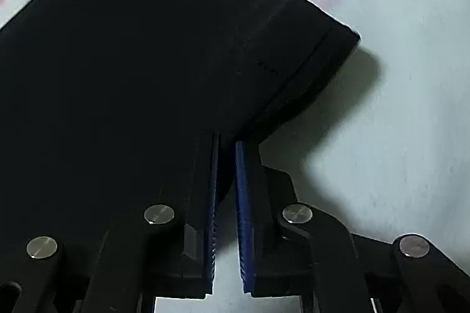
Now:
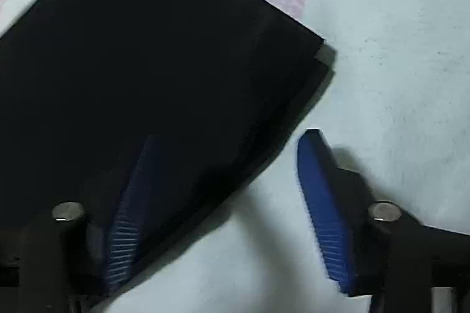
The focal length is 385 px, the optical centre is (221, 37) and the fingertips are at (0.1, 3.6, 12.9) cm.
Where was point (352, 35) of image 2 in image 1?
[398, 24]
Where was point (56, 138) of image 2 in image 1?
[71, 129]
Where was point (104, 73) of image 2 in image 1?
[126, 60]
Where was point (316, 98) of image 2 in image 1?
[361, 89]
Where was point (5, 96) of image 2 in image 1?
[14, 84]
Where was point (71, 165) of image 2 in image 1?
[88, 159]
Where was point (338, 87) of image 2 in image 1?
[385, 78]
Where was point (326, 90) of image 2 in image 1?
[373, 81]
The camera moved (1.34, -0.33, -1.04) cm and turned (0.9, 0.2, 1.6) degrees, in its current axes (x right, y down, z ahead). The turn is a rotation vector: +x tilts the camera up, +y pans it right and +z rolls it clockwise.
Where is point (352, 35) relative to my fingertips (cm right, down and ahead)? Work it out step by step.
Same point in image 1: (398, 24)
Lens distortion: too large to triangulate
Estimated depth: about 14.0 cm
Right of the camera: about 5.0 cm
Down from the camera: about -0.1 cm
Offset = (right, down, depth) - fingertips = (5.0, -0.1, 14.0) - (0.1, 3.6, 12.9) = (4.9, -3.7, 1.1) cm
Between the fingers? no
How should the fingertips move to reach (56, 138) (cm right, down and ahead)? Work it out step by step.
Same point in image 1: (71, 129)
Lens distortion: too large to triangulate
Estimated depth: about 17.7 cm
Right of the camera: about -8.4 cm
Down from the camera: about 5.1 cm
Offset = (right, down, depth) - fingertips = (-8.4, 5.1, 17.7) - (0.1, 3.6, 12.9) = (-8.5, 1.5, 4.8) cm
Between the fingers? no
